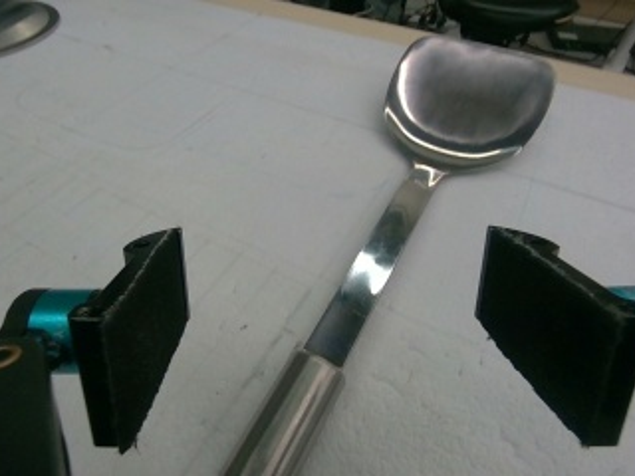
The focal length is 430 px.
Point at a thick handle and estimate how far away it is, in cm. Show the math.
Pixel: (270, 451)
Opposite edges: (260, 408), (313, 440)
Size in pixels = √((313 − 260)² + (440 − 408)²) = 62 px
True size ≈ 2.1 cm
Distance = focal length × true size ÷ size in pixels = 430 × 2.1 ÷ 62 = 14.6 cm
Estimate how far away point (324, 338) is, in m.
0.173
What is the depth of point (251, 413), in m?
0.156
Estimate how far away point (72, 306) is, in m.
0.072
